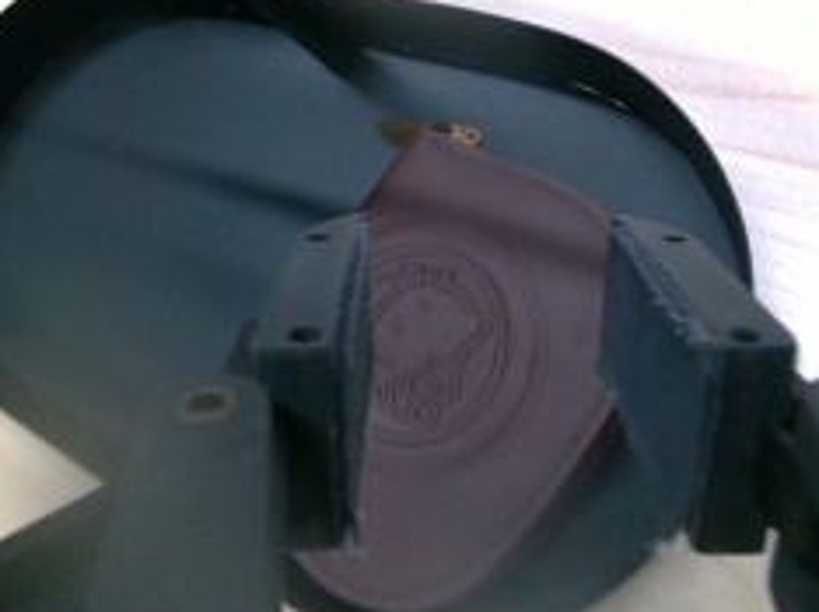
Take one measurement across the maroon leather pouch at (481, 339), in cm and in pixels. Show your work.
Real size ≈ 10.1 cm
Opposite edges: (440, 603), (509, 161)
Size in the image = √((509 − 440)² + (603 − 161)²) = 447 px
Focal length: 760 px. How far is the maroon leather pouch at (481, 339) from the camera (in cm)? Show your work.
Distance from the camera = focal length × real size / size in the image = 760 × 10.1 / 447 = 17.2 cm
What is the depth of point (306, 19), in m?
0.226
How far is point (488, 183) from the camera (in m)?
0.186
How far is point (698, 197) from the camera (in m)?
0.191
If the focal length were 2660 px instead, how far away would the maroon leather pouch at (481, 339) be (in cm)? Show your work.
Distance from the camera = focal length × real size / size in the image = 2660 × 10.1 / 447 = 60.1 cm
